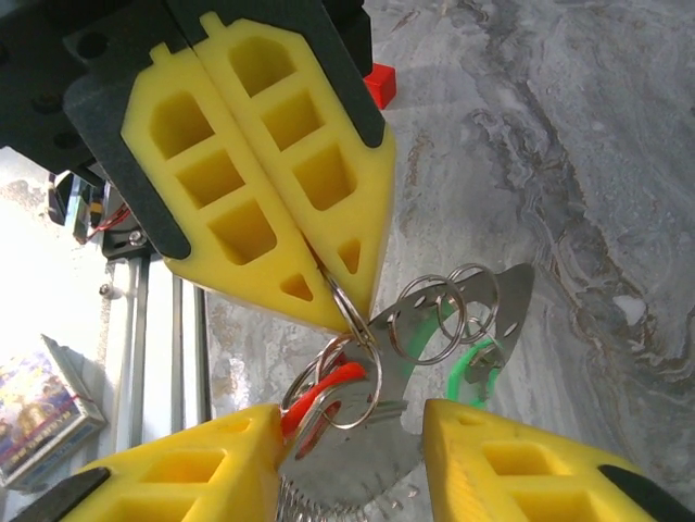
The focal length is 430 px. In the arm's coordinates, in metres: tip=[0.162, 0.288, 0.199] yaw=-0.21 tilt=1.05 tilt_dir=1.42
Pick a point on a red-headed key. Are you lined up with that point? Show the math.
Red-headed key: at (328, 381)
Spot straight below the gripper: (388, 503)
Error right in the picture ≈ -0.005 m
Error up in the picture ≈ 0.007 m
Picture right, in the arm's axes = (cos(yaw), sin(yaw)) = (cos(-0.21), sin(-0.21)) = (0.978, -0.208)
Picture up, in the arm's axes = (-sin(yaw), cos(yaw)) = (0.208, 0.978)
Move = error right × picture right + error up × picture up = -0.005 × (0.978, -0.208) + 0.007 × (0.208, 0.978) = (-0.003, 0.008) m
Goal = tip + move = (0.162, 0.288) + (-0.003, 0.008) = (0.159, 0.296) m
Distance to move = √((-0.003)² + 0.008²) = 0.009 m
Lined up (within 0.02 m)? 0.009 < 0.02, so yes
